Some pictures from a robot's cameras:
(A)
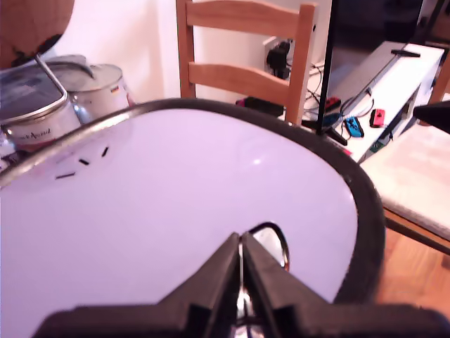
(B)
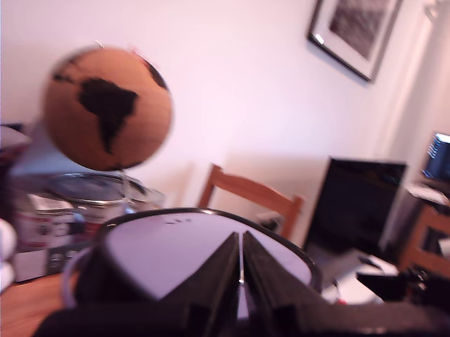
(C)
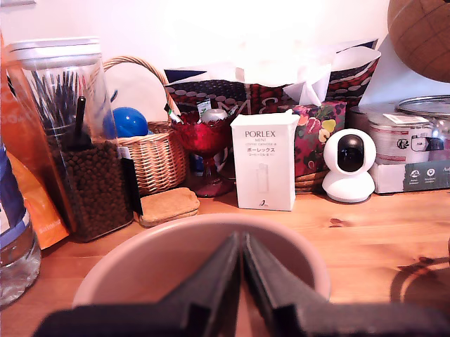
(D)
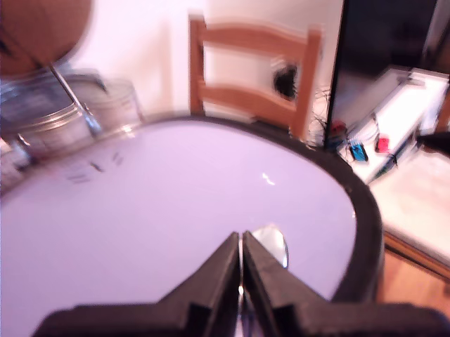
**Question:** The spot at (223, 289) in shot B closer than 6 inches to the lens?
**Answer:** Yes

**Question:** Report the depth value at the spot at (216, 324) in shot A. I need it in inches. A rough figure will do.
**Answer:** 3

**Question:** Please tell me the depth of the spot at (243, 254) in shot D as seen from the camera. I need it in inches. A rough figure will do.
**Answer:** 4

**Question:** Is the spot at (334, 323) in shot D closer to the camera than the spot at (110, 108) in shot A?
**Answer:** Yes

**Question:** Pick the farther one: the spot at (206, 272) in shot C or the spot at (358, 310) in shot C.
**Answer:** spot at (206, 272) in shot C

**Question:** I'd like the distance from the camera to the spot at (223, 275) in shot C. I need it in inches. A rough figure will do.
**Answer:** 4

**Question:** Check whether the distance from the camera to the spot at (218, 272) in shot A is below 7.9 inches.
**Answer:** Yes

